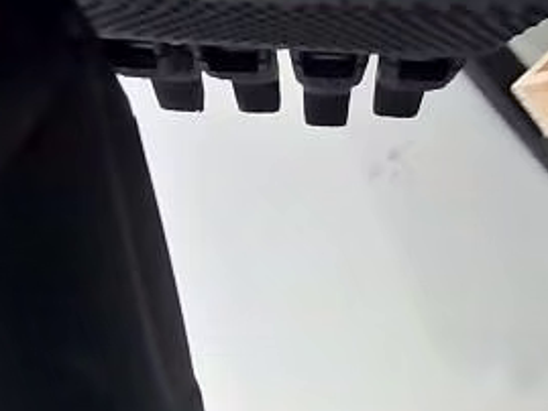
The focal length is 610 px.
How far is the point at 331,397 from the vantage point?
67.3 cm

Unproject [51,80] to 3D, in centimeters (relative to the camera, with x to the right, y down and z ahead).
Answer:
(-1.9, -1.1, 5.5)

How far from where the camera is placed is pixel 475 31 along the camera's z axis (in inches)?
2.95

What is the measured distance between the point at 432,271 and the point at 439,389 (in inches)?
4.99

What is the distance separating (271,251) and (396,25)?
0.599 m

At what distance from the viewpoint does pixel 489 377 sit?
663mm

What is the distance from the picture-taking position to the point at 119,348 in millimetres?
65

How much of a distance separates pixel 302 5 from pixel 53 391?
44 millimetres

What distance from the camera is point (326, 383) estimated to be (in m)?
0.673

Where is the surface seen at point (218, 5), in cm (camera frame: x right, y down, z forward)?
(-0.6, -2.2, 6.5)

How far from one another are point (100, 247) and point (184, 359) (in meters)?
0.024

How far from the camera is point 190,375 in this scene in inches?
3.27

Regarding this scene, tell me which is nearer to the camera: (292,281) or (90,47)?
(90,47)

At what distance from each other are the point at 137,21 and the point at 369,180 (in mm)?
599

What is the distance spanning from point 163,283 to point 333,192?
592mm

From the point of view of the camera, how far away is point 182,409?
0.251 feet

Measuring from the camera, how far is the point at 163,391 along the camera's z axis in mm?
72

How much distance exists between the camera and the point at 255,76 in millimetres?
118

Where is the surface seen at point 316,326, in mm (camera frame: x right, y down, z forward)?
(47, 129, 669)

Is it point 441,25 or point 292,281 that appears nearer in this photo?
point 441,25
